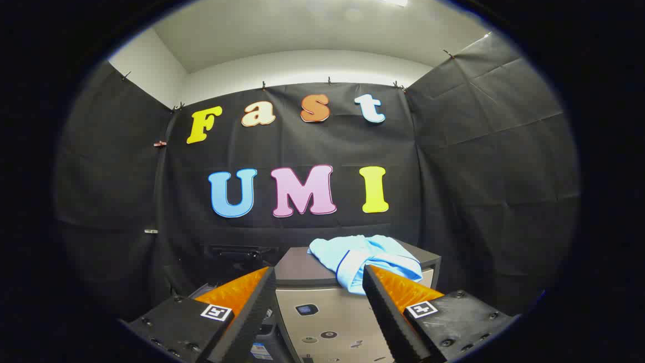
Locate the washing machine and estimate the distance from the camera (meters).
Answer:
[321, 323], 0.306 meters

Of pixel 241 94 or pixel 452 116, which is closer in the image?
pixel 452 116

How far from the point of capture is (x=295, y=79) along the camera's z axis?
122.0 centimetres

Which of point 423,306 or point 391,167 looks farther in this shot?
point 391,167

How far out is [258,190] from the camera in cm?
98.9

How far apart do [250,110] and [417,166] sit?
1210mm

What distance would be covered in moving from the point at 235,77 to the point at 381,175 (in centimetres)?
153.2

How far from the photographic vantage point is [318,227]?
95.8 centimetres

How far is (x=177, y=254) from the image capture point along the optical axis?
2.770 feet

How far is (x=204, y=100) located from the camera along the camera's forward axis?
1144 mm

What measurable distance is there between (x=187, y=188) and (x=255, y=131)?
2.076 feet

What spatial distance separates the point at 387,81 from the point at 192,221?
191.1 cm

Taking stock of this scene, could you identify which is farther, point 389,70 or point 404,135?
point 389,70

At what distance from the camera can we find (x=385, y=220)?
3.229 ft

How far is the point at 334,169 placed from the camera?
1039 mm

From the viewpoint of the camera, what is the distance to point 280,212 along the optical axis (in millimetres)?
967

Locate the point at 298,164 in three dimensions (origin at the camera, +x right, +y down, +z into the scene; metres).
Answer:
(-0.140, -0.117, 1.039)

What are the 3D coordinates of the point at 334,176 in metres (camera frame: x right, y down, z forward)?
(0.066, -0.031, 1.029)

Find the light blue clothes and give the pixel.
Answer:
[367,260]
